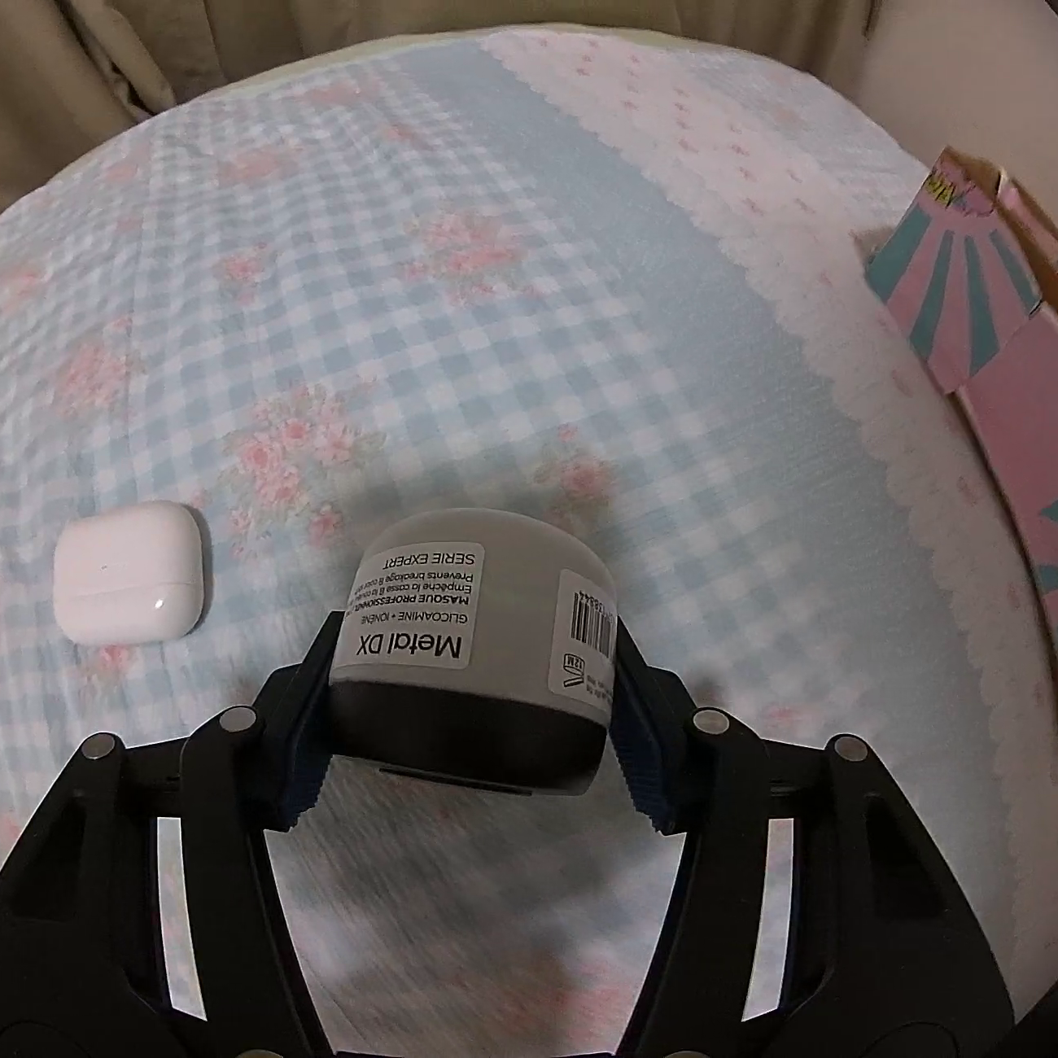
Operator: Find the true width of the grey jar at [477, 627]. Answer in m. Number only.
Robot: 0.050
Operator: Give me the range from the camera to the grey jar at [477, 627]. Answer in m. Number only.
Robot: 0.078
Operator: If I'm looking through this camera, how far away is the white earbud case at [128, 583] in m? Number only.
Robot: 0.127
